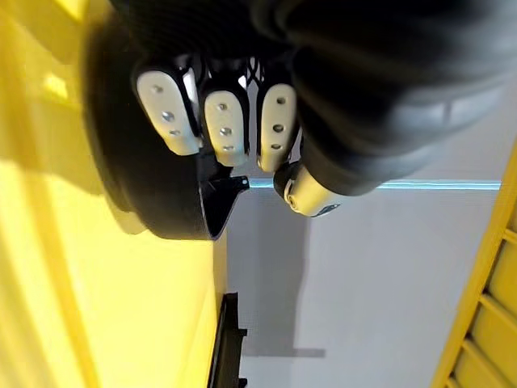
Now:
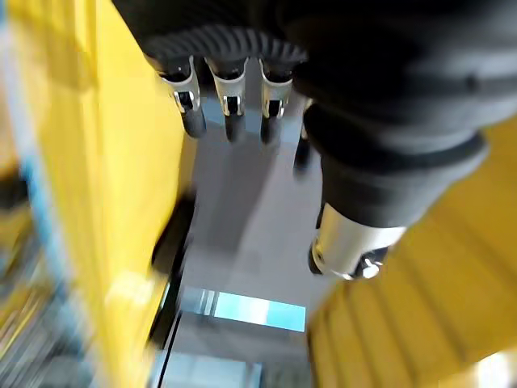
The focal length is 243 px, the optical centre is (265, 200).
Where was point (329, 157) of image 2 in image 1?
on the gripper
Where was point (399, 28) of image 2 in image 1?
on the gripper
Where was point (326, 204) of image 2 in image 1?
on the gripper
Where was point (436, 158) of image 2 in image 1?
on the gripper
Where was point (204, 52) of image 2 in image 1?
on the gripper
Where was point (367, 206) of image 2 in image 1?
on the gripper
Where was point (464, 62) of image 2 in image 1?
moved
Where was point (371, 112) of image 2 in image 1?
on the gripper
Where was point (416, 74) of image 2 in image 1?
on the gripper
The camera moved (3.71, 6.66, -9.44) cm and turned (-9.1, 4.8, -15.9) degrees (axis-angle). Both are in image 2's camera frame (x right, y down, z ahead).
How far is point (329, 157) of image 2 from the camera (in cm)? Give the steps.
In image 1: it moves with the camera, so can't triangulate
Estimated depth ~ 6.8 cm
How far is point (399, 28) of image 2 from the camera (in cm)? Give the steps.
In image 1: it moves with the camera, so can't triangulate
Estimated depth ~ 4.1 cm
